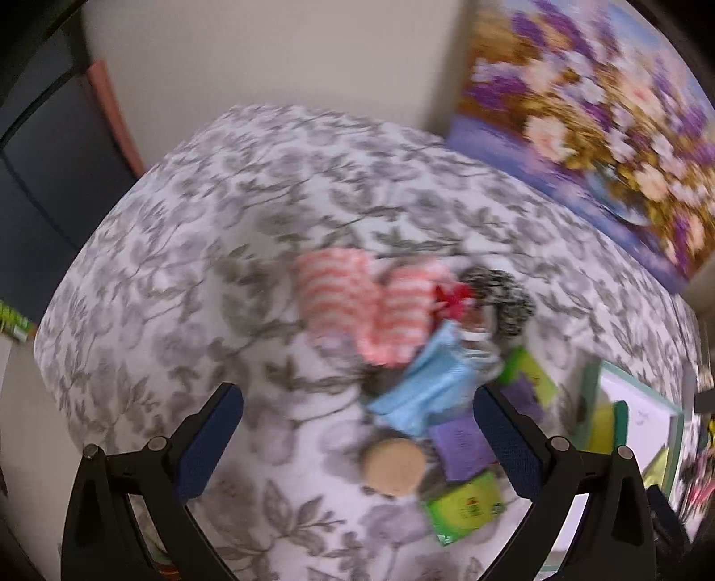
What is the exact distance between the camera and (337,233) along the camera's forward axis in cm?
29.1

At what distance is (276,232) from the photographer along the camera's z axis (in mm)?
292

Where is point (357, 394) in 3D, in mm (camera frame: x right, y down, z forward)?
(1, 73, 221)

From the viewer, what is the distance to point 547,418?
0.205 meters

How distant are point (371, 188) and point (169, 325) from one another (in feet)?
0.941

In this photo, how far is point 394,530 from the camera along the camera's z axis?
0.170m

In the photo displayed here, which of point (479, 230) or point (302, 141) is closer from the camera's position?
point (479, 230)

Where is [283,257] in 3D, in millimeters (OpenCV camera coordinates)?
(-76, -52, 277)

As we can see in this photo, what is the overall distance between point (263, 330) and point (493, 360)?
0.198 meters

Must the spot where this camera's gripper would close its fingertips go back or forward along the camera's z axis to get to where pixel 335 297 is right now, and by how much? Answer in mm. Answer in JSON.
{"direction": "forward", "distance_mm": 62}

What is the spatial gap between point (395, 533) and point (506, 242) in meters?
0.330

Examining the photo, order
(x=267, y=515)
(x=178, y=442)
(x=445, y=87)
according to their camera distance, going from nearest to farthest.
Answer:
(x=178, y=442)
(x=267, y=515)
(x=445, y=87)

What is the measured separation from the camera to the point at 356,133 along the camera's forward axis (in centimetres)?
38.4

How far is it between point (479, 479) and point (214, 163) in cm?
52.8

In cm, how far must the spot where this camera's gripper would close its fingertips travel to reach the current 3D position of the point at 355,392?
9.8

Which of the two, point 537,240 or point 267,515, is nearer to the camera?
point 267,515

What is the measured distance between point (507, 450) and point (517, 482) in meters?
0.013

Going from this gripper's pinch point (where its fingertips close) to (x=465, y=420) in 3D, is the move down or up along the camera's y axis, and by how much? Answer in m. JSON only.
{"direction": "down", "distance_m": 0.045}

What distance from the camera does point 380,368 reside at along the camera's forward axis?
0.230m

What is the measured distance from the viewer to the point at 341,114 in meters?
0.418

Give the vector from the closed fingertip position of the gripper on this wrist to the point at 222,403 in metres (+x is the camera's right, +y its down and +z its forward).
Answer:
(-0.049, 0.001, -0.042)

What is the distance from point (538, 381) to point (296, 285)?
0.808 feet

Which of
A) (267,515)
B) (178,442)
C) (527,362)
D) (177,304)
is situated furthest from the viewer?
(177,304)

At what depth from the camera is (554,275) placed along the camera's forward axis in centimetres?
26.5

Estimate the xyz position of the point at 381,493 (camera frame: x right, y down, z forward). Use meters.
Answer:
(0.021, 0.151, 0.185)

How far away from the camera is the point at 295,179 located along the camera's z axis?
1.087 feet

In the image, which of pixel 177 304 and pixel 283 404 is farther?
pixel 177 304
